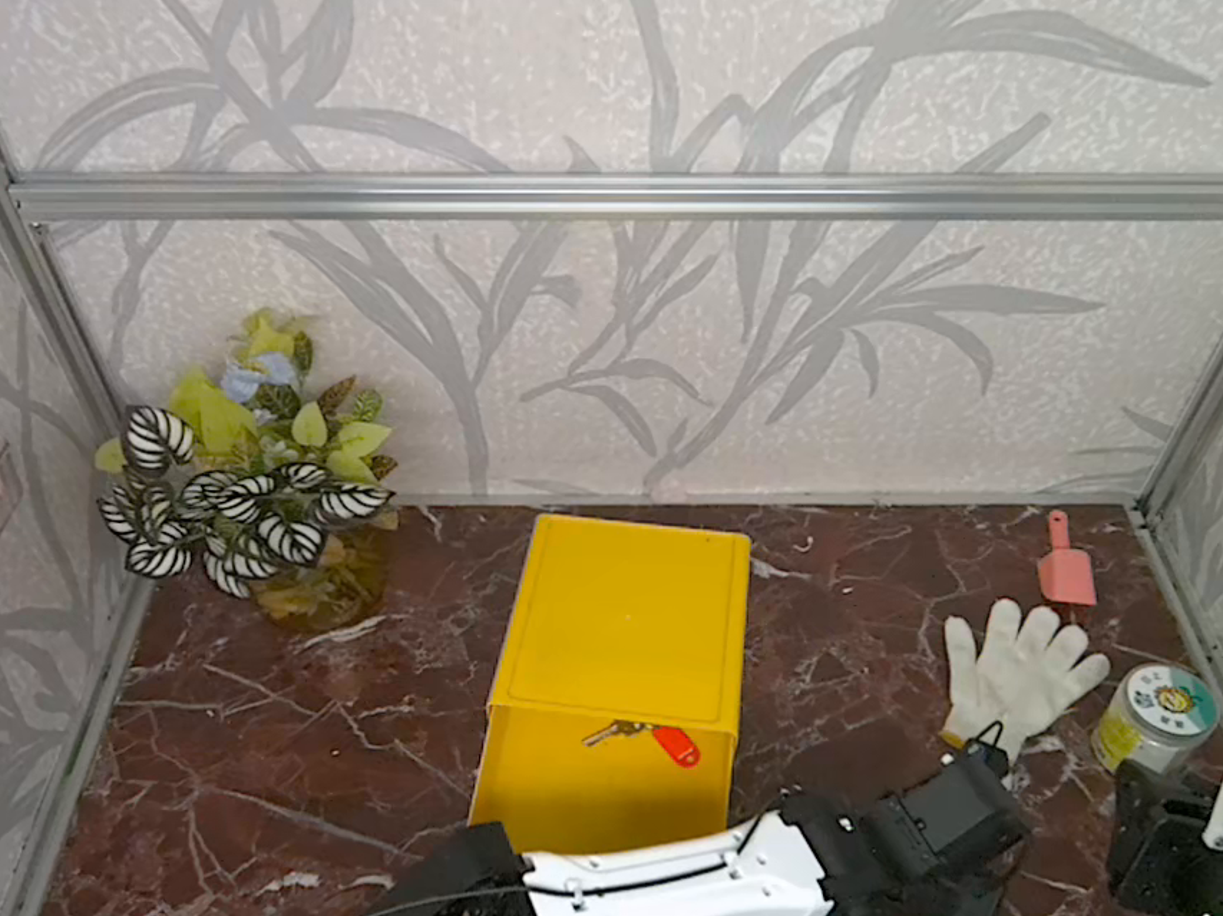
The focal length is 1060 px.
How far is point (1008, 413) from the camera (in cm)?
118.8
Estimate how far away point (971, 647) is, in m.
1.100
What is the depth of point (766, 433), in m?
1.206
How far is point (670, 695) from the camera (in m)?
0.796
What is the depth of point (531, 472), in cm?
123.8
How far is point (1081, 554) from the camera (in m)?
1.152
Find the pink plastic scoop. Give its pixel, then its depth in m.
(1068, 579), 1.132 m
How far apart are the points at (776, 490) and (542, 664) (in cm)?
55.0
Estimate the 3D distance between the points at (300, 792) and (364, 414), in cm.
36.2
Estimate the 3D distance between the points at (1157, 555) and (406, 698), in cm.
87.5
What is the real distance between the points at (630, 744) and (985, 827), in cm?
29.7
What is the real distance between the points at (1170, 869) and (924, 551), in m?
0.650
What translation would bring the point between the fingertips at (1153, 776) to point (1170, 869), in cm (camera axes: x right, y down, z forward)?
-3.7, 3.5, -9.0
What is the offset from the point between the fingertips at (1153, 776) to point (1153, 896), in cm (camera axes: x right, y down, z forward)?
-4.2, 5.3, -8.1
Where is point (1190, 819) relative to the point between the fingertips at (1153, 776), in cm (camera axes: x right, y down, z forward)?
-3.2, 0.6, -10.1
